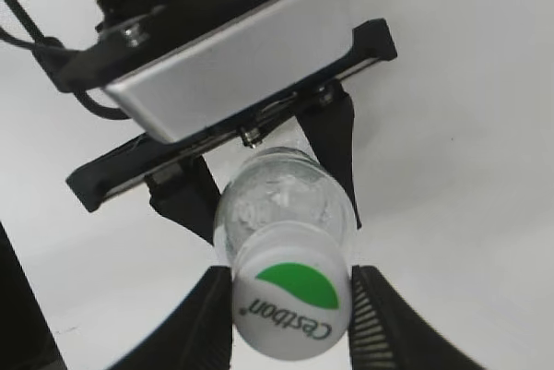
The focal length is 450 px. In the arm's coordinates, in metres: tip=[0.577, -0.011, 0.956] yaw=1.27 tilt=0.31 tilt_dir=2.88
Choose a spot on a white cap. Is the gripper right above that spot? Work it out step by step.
White cap: at (289, 309)
Spot straight below the gripper: (293, 300)
Offset right in the picture ≈ -0.001 m
Offset up in the picture ≈ -0.001 m
Picture right, in the arm's axes = (cos(yaw), sin(yaw)) = (cos(1.27), sin(1.27)) = (0.296, 0.955)
Picture up, in the arm's axes = (-sin(yaw), cos(yaw)) = (-0.955, 0.296)
Move = offset right · picture right + offset up · picture up = -0.001 · (0.296, 0.955) + (-0.001) · (-0.955, 0.296) = (0.001, -0.001) m
New position = tip + move = (0.577, -0.011) + (0.001, -0.001) = (0.578, -0.012) m
Distance to move = √(0.001² + (-0.001)²) = 0.001 m
Lined up (within 0.02 m)? 0.001 < 0.02, so yes
